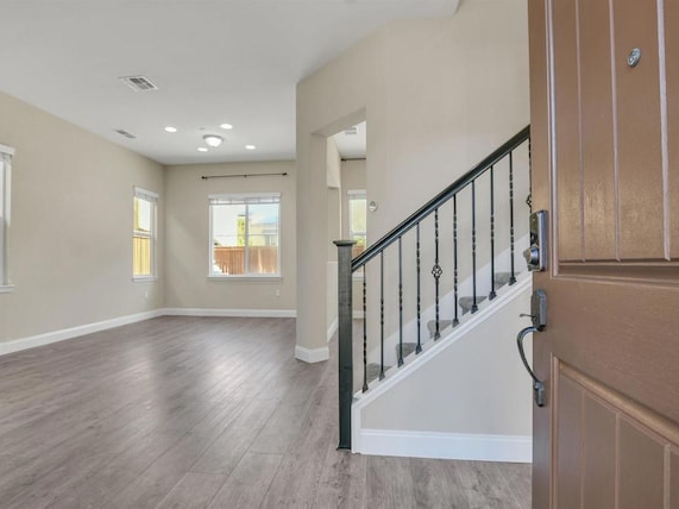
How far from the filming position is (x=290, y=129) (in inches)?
220

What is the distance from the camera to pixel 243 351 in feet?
14.9

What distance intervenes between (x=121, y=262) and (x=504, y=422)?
21.0ft

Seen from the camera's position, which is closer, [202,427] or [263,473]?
[263,473]

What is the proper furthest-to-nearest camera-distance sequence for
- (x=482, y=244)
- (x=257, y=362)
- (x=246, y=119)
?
(x=246, y=119) → (x=257, y=362) → (x=482, y=244)

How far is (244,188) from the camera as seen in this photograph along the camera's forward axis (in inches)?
291

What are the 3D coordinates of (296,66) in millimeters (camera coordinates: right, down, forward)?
(-437, -1917, 3798)

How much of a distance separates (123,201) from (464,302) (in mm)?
6101

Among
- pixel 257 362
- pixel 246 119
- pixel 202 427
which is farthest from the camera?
pixel 246 119

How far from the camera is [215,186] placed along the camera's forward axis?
746 cm

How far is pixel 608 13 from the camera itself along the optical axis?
2.07 feet

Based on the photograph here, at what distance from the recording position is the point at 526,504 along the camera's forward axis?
5.45 feet

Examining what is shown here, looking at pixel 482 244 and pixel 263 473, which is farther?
pixel 482 244

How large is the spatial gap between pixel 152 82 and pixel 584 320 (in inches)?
185

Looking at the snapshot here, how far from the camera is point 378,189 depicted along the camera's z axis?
3.14 m

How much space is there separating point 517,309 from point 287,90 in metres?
3.61

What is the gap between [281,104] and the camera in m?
4.73

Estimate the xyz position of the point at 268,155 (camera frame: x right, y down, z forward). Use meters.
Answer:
(-1.34, -1.85, 6.97)

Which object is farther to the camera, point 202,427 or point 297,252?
point 297,252

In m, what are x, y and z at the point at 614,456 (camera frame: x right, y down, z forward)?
(0.46, 0.34, 0.62)

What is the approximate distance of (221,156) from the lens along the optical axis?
276 inches

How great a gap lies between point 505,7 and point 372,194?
1799 millimetres

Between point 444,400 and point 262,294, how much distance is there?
18.6ft
